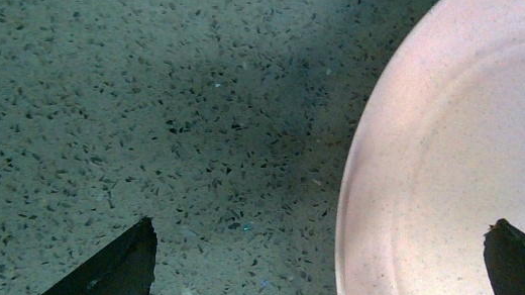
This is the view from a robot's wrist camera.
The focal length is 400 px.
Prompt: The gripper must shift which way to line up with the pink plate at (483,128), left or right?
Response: Right

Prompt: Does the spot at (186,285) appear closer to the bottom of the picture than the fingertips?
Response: Yes

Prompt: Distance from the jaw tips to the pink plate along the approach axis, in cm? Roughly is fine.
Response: Around 7 cm

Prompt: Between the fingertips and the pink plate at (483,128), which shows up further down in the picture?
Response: The fingertips

